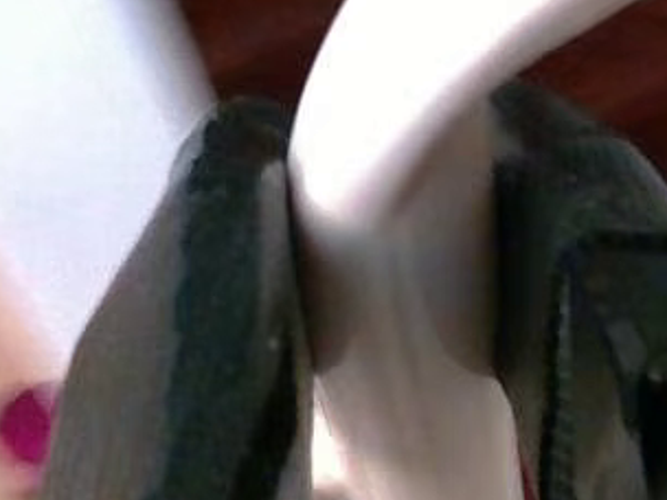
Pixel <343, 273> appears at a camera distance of 8 centimetres.
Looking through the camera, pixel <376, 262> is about 8 centimetres away.
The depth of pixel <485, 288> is 8 centimetres.
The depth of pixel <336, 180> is 7 centimetres.
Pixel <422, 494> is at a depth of 9 centimetres.
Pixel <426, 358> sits 8 centimetres from the camera.
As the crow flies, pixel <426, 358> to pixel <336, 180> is 2 centimetres.
